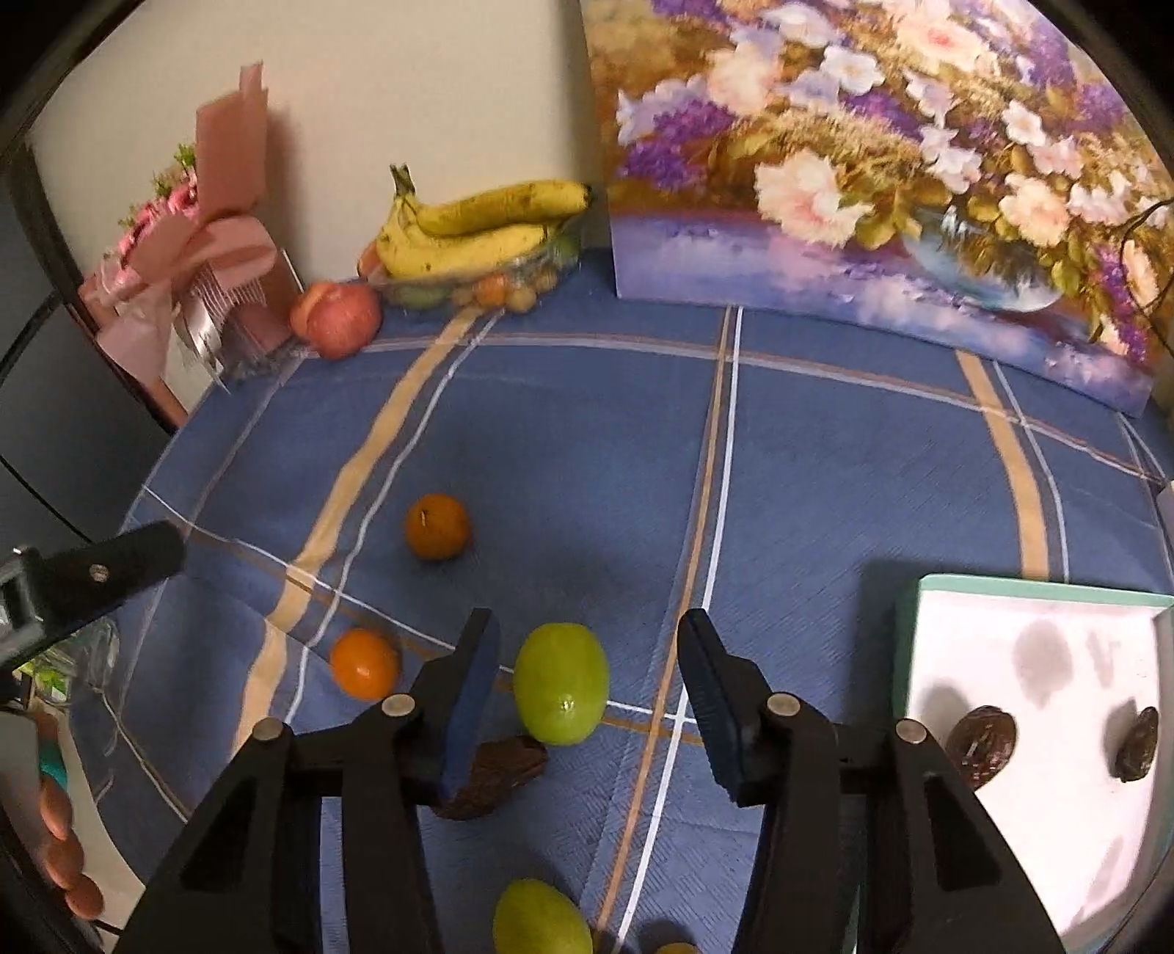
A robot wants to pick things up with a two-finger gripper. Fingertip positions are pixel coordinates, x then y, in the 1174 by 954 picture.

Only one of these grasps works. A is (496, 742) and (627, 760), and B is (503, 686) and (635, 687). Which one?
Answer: B

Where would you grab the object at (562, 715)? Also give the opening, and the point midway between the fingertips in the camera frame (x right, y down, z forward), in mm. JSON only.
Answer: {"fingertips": [[501, 690], [636, 683]], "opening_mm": 59, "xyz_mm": [-8, 78, 180]}

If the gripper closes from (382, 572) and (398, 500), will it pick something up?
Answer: No

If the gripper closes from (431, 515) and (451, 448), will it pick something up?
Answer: No

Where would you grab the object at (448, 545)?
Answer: [[404, 569], [481, 500]]

